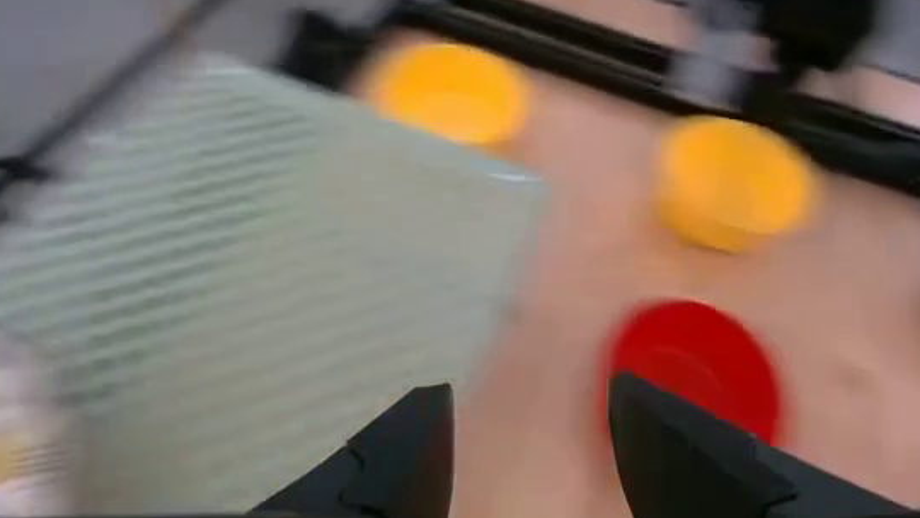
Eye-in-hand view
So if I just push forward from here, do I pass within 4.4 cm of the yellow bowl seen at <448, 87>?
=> No.
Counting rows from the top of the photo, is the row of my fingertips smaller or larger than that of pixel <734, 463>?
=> The row number is smaller for the fingertips.
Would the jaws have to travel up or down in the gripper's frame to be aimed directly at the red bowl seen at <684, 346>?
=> In the end effector's frame, pointing straight at the red bowl seen at <684, 346> requires the gripper to move down.
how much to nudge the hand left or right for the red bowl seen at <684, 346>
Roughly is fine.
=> 13 cm to the right or so.
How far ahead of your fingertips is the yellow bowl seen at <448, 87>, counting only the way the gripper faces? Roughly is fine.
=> 41 cm in the pointing direction.
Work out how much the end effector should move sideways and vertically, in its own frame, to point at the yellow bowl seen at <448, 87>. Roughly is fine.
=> Go 3 cm to the left and 6 cm up.
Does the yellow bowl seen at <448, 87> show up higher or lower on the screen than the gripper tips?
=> In the picture, the yellow bowl seen at <448, 87> appears higher than the gripper tips.
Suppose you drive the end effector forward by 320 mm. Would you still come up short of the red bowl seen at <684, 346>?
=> No.
